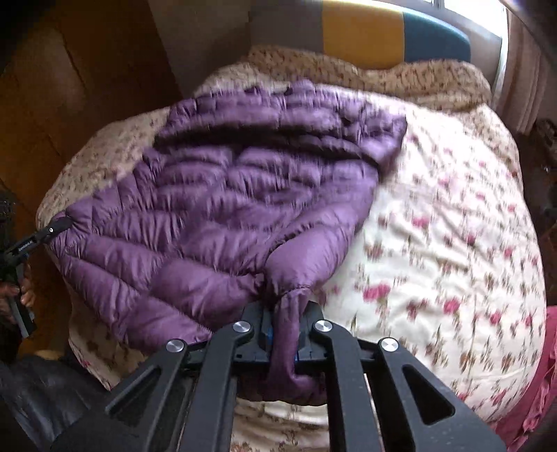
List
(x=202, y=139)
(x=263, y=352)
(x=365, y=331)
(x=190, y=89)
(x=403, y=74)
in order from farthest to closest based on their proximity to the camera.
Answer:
(x=190, y=89)
(x=403, y=74)
(x=202, y=139)
(x=365, y=331)
(x=263, y=352)

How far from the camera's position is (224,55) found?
1099mm

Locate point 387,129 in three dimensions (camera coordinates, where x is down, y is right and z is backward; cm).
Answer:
(-17.5, 18.5, -29.5)

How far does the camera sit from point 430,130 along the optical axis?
326 mm

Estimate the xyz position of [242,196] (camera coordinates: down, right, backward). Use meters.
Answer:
(-0.043, -0.040, -0.240)

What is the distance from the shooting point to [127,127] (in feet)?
1.794

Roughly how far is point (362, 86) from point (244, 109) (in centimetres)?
68.3

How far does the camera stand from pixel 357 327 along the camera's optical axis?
17.8 centimetres

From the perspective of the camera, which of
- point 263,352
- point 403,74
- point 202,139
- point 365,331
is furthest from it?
point 403,74

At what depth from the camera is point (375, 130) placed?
295 millimetres

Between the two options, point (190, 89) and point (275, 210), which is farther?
point (190, 89)

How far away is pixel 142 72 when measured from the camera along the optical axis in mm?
1011

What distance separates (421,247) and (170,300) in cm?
27.0

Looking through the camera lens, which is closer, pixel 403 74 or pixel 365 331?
pixel 365 331

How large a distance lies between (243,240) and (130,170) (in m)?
0.341

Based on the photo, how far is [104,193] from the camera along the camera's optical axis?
11.52 inches

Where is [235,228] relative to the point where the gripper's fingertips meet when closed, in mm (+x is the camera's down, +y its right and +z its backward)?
(-42, -43, -88)

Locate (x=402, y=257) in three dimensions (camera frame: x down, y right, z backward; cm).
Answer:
(2.6, 13.5, -20.2)

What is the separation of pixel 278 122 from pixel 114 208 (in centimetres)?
30.0

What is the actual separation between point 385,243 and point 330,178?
0.102m

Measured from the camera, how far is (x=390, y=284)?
0.621 ft

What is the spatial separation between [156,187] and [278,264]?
0.885 ft

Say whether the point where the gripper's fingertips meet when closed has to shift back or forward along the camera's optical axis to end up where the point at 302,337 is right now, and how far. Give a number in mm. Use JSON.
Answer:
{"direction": "back", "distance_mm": 53}

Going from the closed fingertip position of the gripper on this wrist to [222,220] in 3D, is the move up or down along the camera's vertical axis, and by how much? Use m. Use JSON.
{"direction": "up", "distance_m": 0.051}

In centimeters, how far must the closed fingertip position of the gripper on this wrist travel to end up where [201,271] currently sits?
9.5

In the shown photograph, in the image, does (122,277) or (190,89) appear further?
(190,89)

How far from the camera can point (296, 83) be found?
1.362ft
